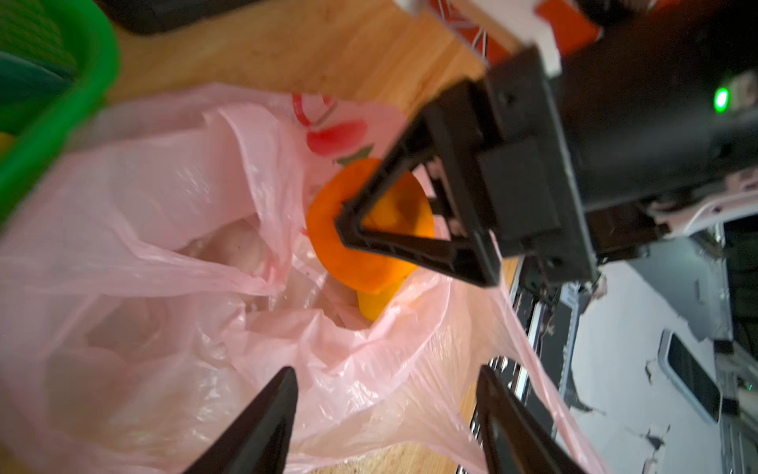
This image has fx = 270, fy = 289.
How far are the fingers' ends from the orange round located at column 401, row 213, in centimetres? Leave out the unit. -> 6.9
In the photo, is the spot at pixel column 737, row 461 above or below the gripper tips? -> below
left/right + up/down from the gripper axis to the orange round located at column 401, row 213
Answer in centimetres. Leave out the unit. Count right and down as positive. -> 0.9, -3.5
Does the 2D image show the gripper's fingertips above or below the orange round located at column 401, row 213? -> below
